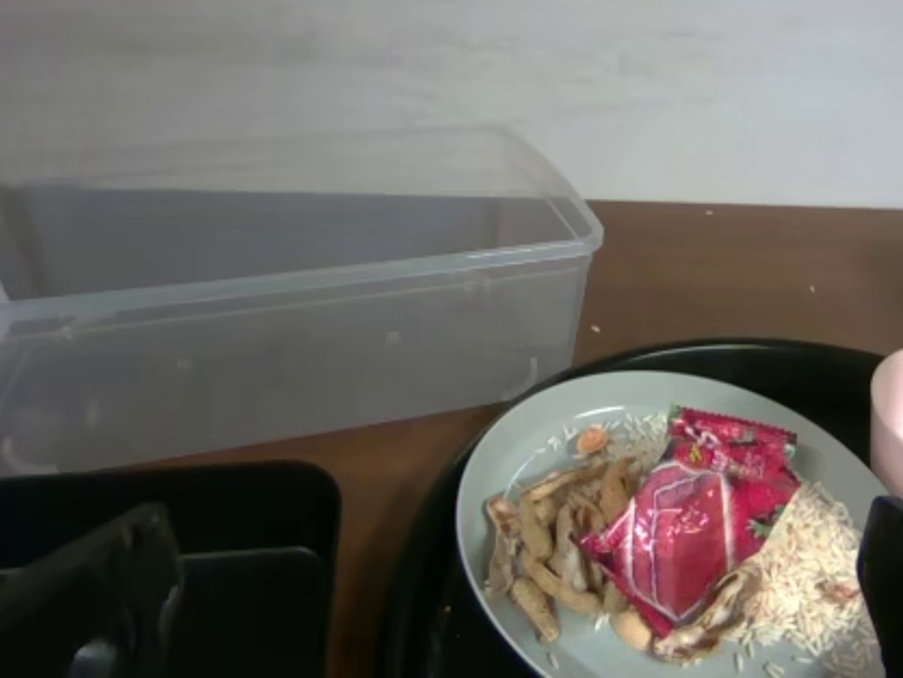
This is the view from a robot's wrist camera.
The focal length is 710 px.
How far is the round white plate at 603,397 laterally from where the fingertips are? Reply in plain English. For the round white plate at 603,397: 4.0 cm right.
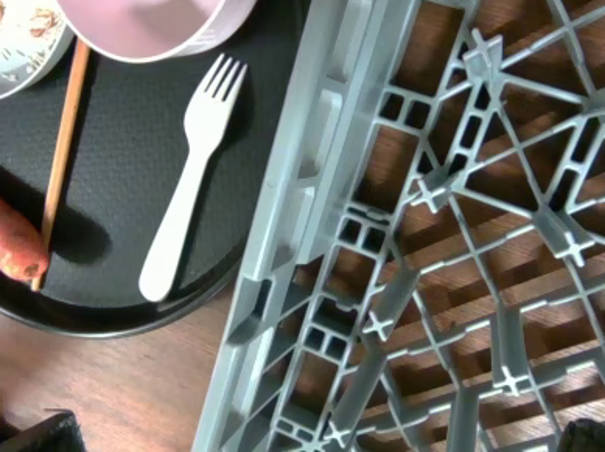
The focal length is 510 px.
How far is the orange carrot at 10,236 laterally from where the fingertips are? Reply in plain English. For the orange carrot at 10,236: 20.7 cm left.
